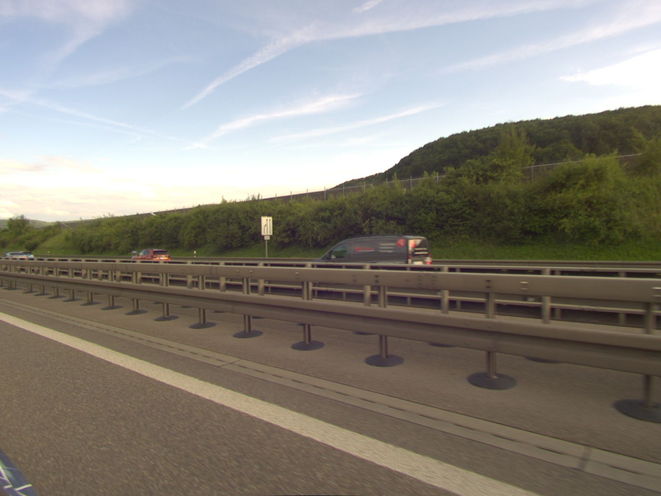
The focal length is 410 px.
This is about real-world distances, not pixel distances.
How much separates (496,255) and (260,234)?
1073 inches

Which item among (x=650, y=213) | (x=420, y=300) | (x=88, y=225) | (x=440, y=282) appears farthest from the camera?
(x=88, y=225)

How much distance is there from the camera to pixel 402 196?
1342 inches

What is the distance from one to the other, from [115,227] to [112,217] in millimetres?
12500

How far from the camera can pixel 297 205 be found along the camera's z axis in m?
41.0

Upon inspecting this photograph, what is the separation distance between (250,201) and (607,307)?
45.4m

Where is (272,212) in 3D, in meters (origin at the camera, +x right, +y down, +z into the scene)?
(-6.19, -3.70, 43.47)

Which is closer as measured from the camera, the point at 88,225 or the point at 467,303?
the point at 467,303

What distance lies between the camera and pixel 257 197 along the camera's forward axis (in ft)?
158

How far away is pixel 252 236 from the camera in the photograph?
139 ft

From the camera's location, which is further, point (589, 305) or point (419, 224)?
point (419, 224)

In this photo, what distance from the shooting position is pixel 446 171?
33372mm

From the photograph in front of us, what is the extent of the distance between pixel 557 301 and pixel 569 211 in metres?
22.7

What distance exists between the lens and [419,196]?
31602 millimetres

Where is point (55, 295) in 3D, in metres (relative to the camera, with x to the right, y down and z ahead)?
(-9.45, 1.58, 13.86)

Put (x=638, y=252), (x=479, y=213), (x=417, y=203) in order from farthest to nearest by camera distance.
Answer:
(x=417, y=203)
(x=479, y=213)
(x=638, y=252)

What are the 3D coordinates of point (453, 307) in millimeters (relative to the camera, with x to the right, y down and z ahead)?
(1769, 835, 6002)

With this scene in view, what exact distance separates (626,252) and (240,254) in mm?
31437

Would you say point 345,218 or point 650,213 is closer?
point 650,213

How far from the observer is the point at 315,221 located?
37.6m

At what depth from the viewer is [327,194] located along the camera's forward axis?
45964 mm

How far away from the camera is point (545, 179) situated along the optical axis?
28.3m

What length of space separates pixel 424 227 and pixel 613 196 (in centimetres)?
1147
